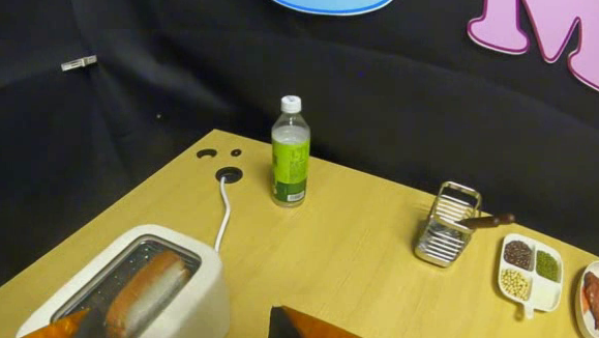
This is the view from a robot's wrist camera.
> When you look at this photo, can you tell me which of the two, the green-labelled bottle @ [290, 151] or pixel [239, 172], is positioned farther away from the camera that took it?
pixel [239, 172]
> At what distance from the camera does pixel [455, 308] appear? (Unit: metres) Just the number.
0.420
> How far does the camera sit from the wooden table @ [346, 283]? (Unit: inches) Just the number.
18.1
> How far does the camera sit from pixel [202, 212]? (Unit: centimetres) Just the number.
56.9
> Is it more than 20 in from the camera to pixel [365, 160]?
Yes.
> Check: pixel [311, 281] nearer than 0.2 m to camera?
No.
